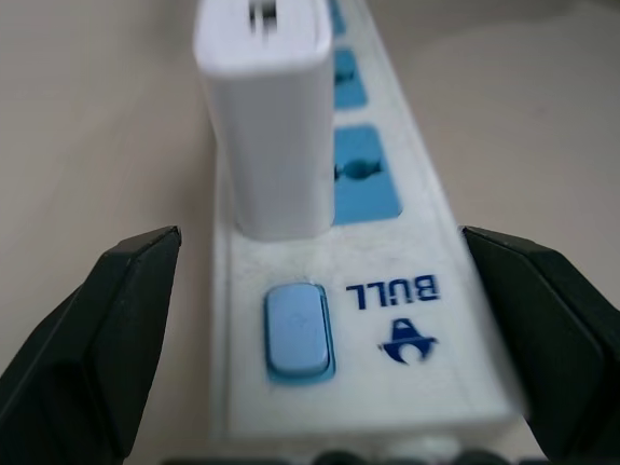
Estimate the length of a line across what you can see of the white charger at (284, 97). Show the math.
Real size ≈ 2.3 cm
Opposite edges: (207, 102), (333, 95)
Size in pixels = √((333 - 207)² + (102 - 95)²) = 126 px
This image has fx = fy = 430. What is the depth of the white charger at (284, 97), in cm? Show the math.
Depth = focal length · real size / size in pixels = 430 · 2.3 / 126 = 7.8 cm
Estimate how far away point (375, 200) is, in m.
0.10
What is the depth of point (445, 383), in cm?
7.8
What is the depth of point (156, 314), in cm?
8.0
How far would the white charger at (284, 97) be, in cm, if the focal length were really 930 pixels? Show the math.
Depth = focal length · real size / size in pixels = 930 · 2.3 / 126 = 17.0 cm
